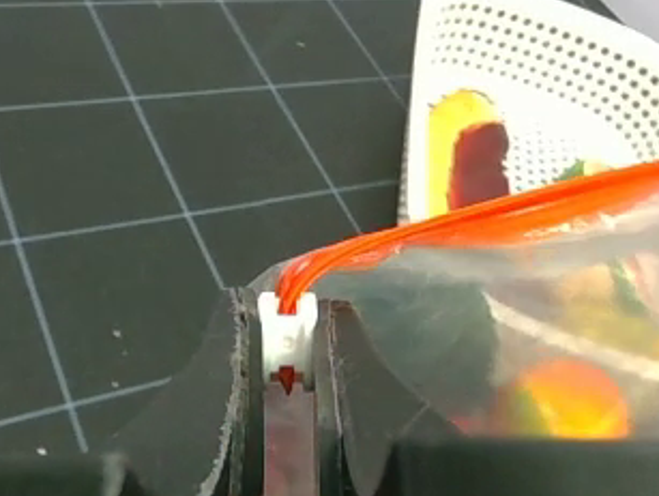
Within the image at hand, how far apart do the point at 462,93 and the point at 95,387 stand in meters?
0.365

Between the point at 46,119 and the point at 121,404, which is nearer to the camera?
the point at 121,404

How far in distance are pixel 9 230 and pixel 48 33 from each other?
7.31 inches

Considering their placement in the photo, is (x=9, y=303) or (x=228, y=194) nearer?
(x=9, y=303)

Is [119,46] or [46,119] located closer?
[46,119]

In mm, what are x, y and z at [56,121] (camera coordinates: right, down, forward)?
(-176, -82, 536)

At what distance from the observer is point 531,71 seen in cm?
70.1

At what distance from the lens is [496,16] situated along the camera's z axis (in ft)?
2.211

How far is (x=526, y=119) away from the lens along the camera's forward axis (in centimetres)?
69.3

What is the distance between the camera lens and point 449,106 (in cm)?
63.0

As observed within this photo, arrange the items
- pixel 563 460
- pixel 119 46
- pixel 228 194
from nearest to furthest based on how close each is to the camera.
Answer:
1. pixel 563 460
2. pixel 228 194
3. pixel 119 46

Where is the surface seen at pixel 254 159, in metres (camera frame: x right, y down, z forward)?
(-0.051, -0.060, 0.571)

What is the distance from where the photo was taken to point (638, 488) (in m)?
0.034

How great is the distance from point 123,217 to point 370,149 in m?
0.199

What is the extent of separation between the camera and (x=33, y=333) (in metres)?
0.434

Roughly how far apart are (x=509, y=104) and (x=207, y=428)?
642 mm

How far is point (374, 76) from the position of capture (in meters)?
0.679

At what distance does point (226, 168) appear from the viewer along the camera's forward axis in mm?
558

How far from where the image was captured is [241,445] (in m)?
0.085

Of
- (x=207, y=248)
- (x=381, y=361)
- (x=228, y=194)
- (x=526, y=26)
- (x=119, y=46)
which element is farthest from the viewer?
(x=526, y=26)

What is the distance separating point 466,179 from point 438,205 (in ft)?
0.150

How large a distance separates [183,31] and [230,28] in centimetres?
4.0

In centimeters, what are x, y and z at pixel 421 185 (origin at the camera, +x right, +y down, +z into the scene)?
(5.1, -3.5, 47.1)
